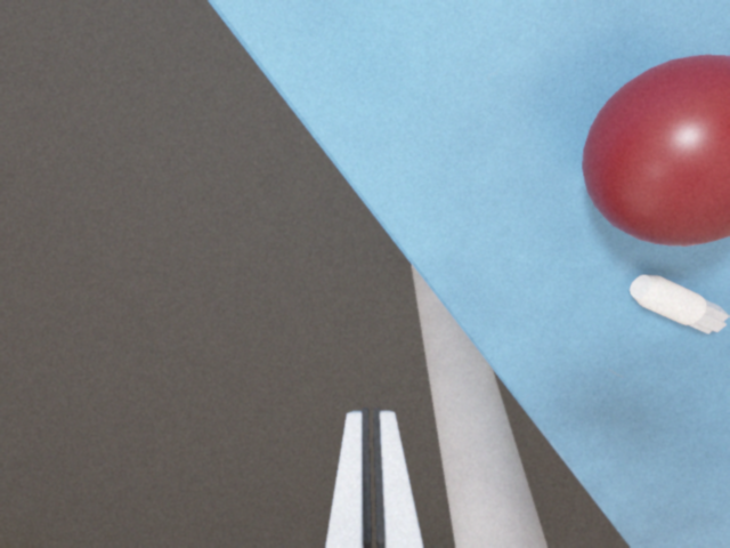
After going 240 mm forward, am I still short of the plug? no
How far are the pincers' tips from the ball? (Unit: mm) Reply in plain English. 106 mm, roughly.
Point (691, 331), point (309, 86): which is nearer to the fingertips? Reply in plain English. The answer is point (309, 86).
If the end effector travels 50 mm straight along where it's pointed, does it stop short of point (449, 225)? yes
